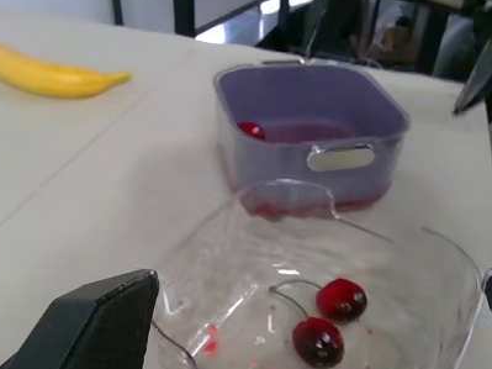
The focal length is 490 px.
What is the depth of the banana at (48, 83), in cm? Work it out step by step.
Physical span ≈ 3.7 cm
Edge pixels: (46, 95), (53, 63)
Span in pixels = sqrt((53 - 46)^2 + (95 - 63)^2) = 33 px
Distance = focal length * physical span / span in pixels = 490 * 3.7 / 33 = 54.9 cm
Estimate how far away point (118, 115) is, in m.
0.515
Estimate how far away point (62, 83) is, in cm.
52.4
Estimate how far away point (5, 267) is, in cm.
34.0
